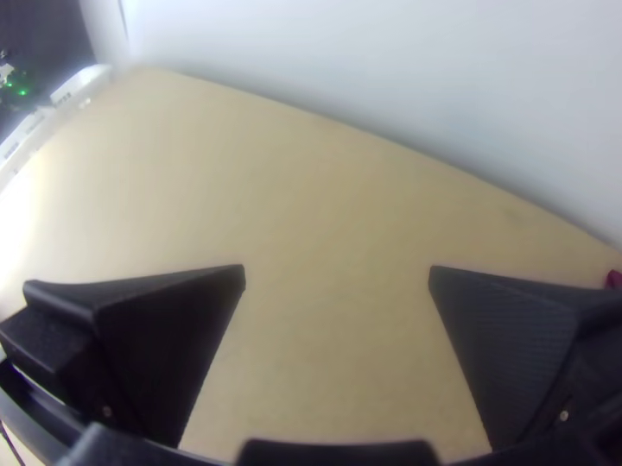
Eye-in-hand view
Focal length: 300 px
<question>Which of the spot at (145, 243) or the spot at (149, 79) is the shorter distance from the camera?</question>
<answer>It looks like the spot at (145, 243) is nearer.</answer>
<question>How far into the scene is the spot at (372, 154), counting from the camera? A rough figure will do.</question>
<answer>Maybe 405mm.</answer>
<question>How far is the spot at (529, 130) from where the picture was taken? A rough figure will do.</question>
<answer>Close to 362mm.</answer>
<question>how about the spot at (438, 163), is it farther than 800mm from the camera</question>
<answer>No.</answer>
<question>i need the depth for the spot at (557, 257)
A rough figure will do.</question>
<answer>Around 302mm.</answer>
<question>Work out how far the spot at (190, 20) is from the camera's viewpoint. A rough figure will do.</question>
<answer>Close to 562mm.</answer>
